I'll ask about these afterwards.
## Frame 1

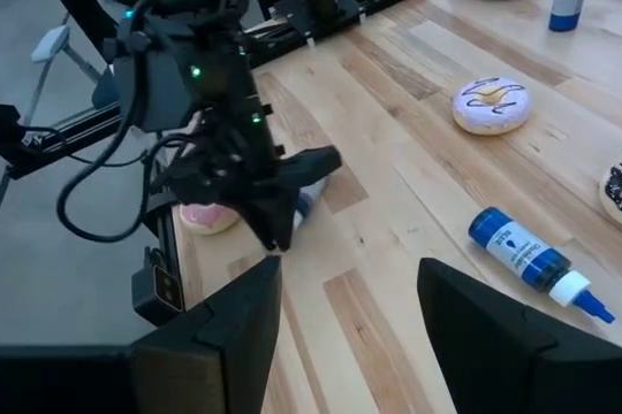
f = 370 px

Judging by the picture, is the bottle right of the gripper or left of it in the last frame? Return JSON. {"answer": "right"}
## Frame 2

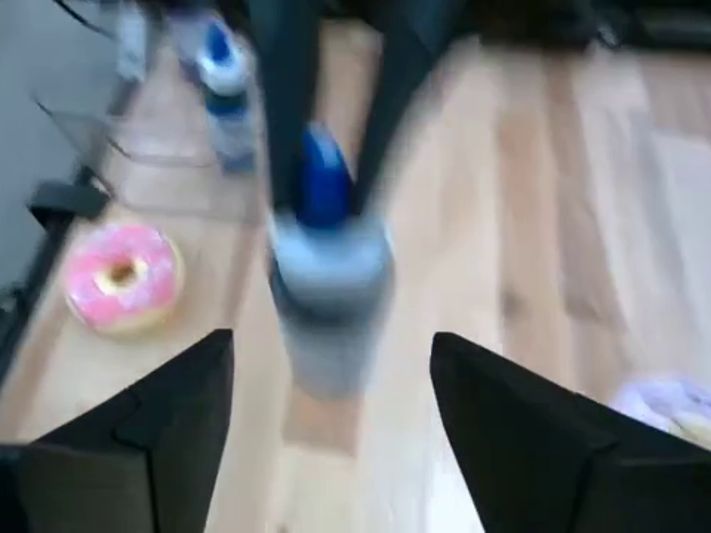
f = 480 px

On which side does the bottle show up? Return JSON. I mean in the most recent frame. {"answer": "left"}
